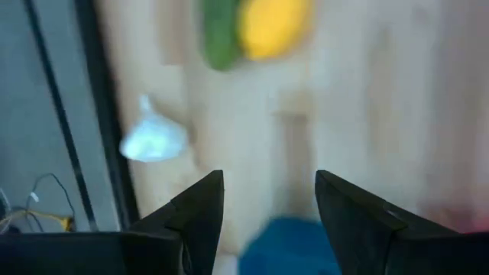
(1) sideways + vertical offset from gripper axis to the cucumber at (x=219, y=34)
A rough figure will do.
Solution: 1 in left and 3 in up
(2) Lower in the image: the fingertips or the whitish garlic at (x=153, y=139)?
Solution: the fingertips
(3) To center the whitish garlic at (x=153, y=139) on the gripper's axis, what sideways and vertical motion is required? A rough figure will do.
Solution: 4 in left and 1 in down
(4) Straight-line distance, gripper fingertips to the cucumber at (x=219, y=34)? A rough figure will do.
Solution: approximately 5 in
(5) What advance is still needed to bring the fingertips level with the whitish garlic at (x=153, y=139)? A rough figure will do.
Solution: approximately 5 in
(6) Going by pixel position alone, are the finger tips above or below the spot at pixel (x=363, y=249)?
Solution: above
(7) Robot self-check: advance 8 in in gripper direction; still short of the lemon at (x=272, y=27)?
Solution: nope
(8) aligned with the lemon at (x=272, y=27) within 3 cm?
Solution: nope
